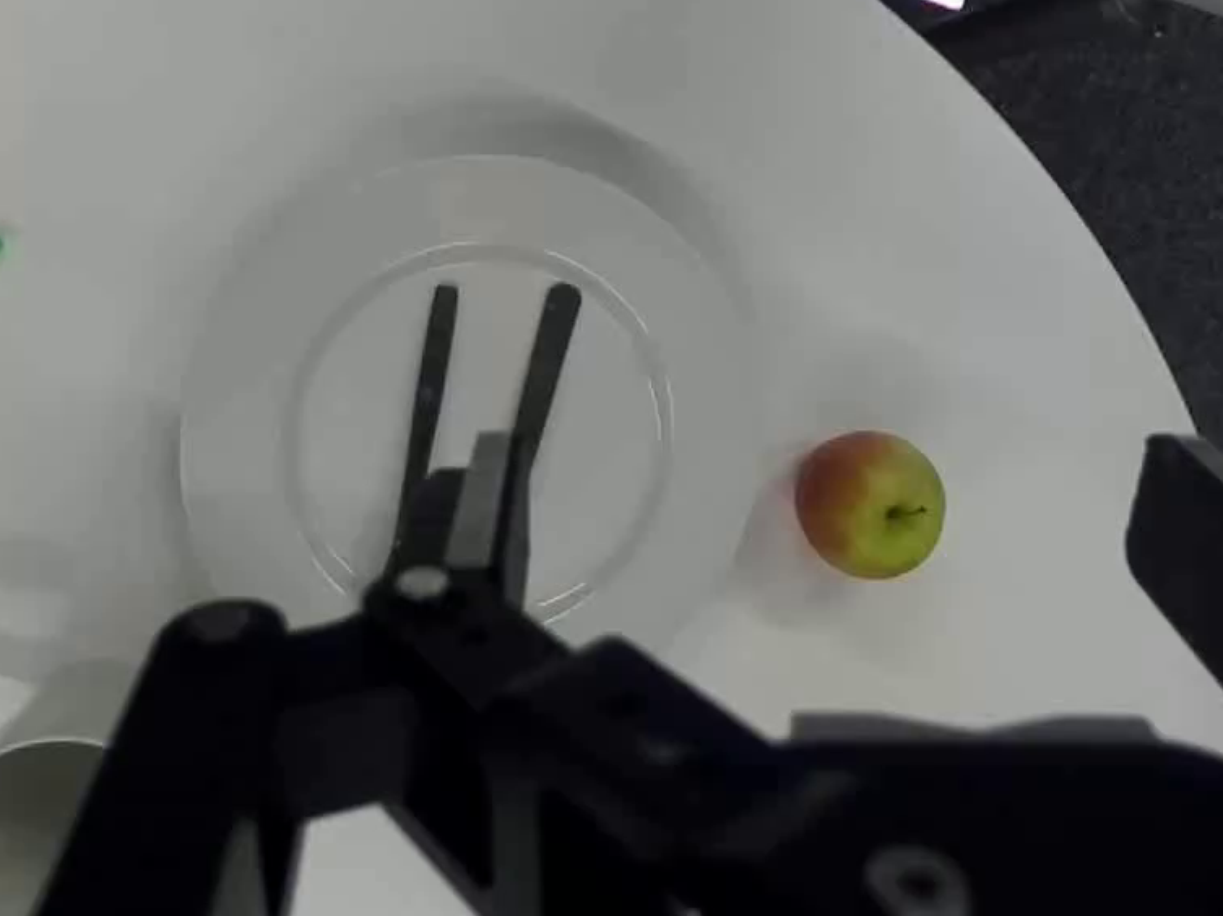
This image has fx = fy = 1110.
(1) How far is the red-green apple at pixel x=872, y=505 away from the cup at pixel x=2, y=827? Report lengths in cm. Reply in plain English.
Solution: Approximately 37.0 cm.
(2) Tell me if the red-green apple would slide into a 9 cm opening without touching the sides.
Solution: yes
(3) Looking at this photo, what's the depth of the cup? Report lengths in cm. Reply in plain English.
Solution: 41.3 cm, roughly.
